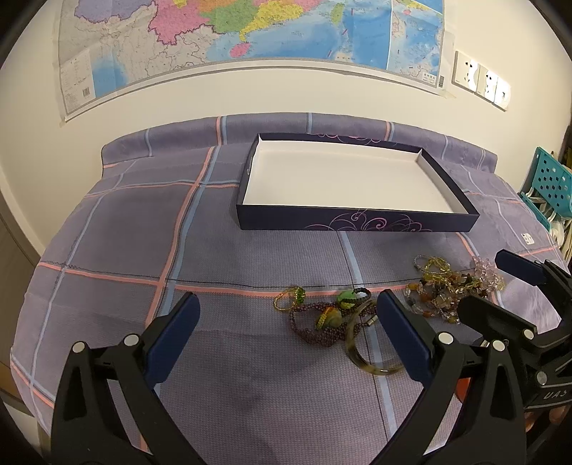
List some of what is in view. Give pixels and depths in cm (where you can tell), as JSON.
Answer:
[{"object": "shallow dark-blue box", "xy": [358, 225], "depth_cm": 21.3}, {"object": "teal perforated basket", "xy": [550, 186]}, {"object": "greenish bangle", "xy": [370, 368]}]

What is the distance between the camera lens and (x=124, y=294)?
6.11 inches

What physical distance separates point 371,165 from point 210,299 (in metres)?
0.294

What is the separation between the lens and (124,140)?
0.358 metres

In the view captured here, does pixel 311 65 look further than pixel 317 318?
Yes

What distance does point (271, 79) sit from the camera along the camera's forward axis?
33.3 cm

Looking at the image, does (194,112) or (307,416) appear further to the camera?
(194,112)

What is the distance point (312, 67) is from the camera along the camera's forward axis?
318 mm

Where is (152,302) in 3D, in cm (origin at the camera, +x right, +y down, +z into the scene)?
(-11.4, 6.0, 15.4)

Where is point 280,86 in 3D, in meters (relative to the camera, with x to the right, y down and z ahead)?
(-0.012, -0.268, 0.345)

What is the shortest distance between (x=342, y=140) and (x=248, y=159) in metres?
0.161

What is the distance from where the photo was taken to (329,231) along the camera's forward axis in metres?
0.220

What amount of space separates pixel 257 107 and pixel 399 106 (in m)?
0.294

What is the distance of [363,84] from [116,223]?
1.543 feet

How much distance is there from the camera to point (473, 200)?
0.269 m

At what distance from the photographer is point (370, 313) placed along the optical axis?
0.157 meters

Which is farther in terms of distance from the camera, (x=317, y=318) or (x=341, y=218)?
(x=341, y=218)

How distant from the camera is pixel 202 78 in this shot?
31.8 centimetres
